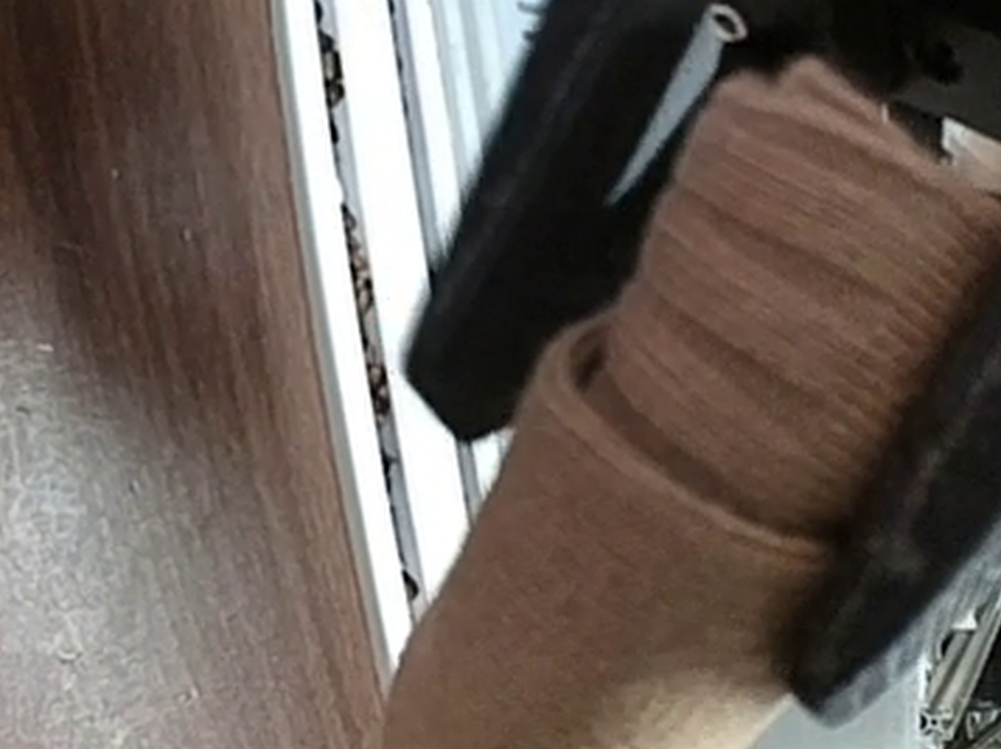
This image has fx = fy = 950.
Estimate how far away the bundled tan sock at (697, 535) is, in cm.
6.9
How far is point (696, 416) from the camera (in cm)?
6.4
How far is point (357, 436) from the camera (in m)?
0.245
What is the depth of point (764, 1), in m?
0.091
